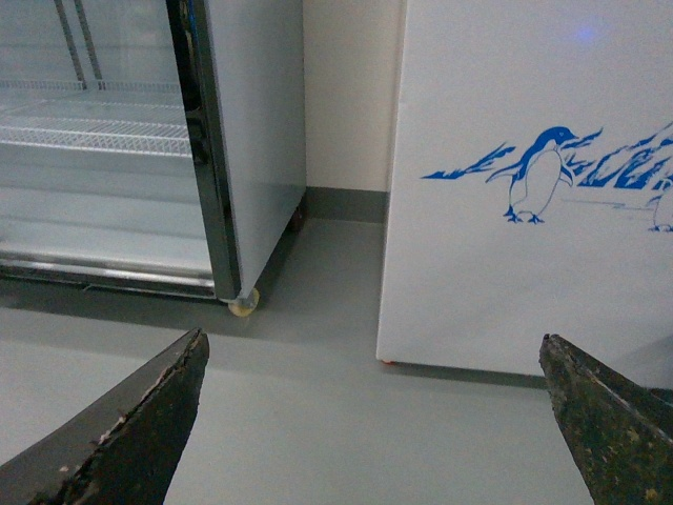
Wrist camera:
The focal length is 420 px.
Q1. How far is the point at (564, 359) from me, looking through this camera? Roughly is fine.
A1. ~9 cm

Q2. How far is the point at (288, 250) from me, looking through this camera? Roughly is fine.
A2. ~111 cm

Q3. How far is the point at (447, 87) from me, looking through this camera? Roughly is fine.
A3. ~46 cm

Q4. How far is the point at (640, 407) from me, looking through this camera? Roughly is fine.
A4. ~7 cm

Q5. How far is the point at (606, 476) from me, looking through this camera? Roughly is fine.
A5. ~8 cm

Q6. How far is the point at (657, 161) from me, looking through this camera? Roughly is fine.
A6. ~46 cm

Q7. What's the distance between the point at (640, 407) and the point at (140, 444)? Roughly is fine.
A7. ~9 cm

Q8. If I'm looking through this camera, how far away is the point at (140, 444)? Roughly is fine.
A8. ~7 cm

